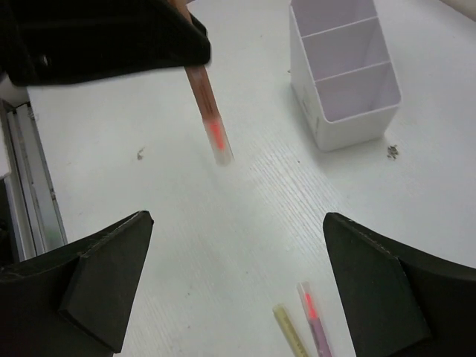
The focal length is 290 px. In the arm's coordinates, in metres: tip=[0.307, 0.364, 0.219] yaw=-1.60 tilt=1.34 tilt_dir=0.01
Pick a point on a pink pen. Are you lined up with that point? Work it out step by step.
Pink pen: at (303, 288)
Spot straight below the gripper: (262, 280)
Offset right in the picture ≈ 0.044 m
Offset up in the picture ≈ -0.010 m
Picture right, in the arm's axes = (cos(yaw), sin(yaw)) = (cos(-1.60), sin(-1.60)) = (-0.029, -1.000)
Picture up, in the arm's axes = (-sin(yaw), cos(yaw)) = (1.000, -0.029)
Move = offset right × picture right + offset up × picture up = 0.044 × (-0.029, -1.000) + (-0.010) × (1.000, -0.029) = (-0.011, -0.044) m
New position = tip + move = (0.307, 0.364) + (-0.011, -0.044) = (0.296, 0.320) m
Distance to move = √((-0.011)² + (-0.044)²) = 0.045 m
Lined up (within 0.02 m)? 0.045 ≥ 0.02, so no
